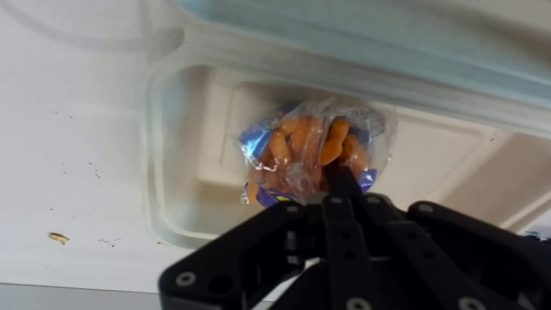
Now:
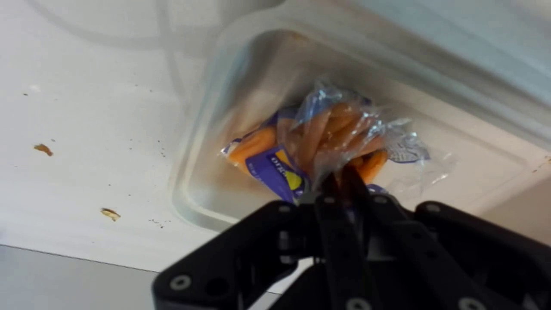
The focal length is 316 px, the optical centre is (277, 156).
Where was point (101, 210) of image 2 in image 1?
[49, 235]
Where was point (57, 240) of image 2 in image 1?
[8, 269]
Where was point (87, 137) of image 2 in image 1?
[20, 165]
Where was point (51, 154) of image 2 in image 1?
out of view
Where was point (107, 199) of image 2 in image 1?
[53, 224]
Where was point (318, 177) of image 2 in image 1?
moved
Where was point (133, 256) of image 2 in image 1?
[90, 278]
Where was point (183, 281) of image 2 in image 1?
on the gripper
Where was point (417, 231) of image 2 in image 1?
on the gripper
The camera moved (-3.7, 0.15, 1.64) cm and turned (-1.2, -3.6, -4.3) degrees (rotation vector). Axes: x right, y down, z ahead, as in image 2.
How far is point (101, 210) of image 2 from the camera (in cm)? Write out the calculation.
Same point in image 1: (49, 235)
Lens distortion: small
Without the rotation = (49, 235) rotated by (1.2, 3.6, 4.3) degrees = (74, 209)
Shift in x = 74 - 101 = -27 px
Pixels from centre = 74 - 277 = -203 px
Depth = (focal length · move right - pixels from centre · move ahead) / shift = (316 · (-3.7) - (-203) · 1.64) / (-27) = (-1169.2 - (-332.92)) / (-27) = -836.28 / (-27) = 31.0 cm
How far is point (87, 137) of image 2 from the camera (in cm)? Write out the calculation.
Same point in image 1: (20, 165)
Lens distortion: small
Without the rotation = (20, 165) rotated by (1.2, 3.6, 4.3) degrees = (52, 140)
Shift in x = 52 - 87 = -35 px
Pixels from centre = 52 - 277 = -225 px
Depth = (focal length · move right - pixels from centre · move ahead) / shift = (316 · (-3.7) - (-225) · 1.64) / (-35) = (-1169.2 - (-369)) / (-35) = -800.2 / (-35) = 22.9 cm
